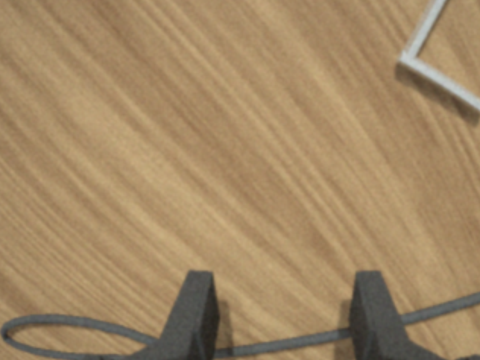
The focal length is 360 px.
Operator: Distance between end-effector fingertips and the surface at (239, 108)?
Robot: about 5.4 centimetres
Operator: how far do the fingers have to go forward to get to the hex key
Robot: about 0.9 centimetres
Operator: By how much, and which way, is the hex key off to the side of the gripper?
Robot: right by 3.4 centimetres
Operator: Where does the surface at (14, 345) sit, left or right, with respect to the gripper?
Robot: left
